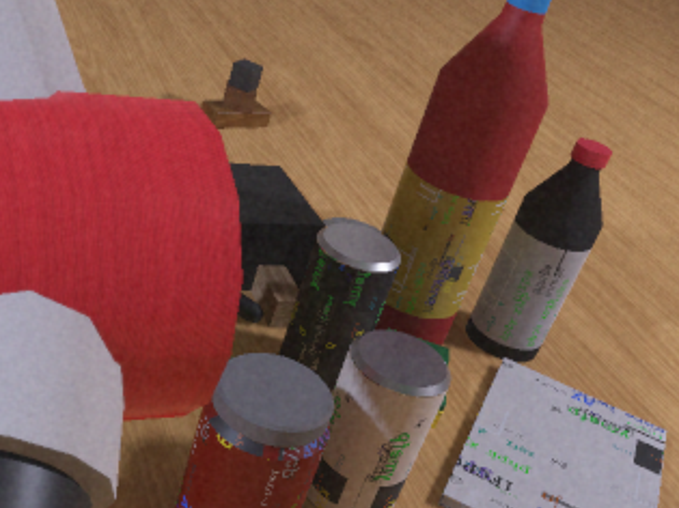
Q1. How far would I have to move to get from the bottle @ (466, 164) to the book @ (563, 478) in a straight line? Reply in plain English.
A1. Roughly 25.1 centimetres.

Q2. Please tell me the depth of the spot at (339, 259) as seen from the camera. Reply in plain English.
A2. Roughly 67.6 centimetres from the viewpoint.

Q3. Could you check which is nearer to the camera, the book @ (563, 478) or the block @ (236, 117)? Reply in plain English.
A3. The book is the nearer one.

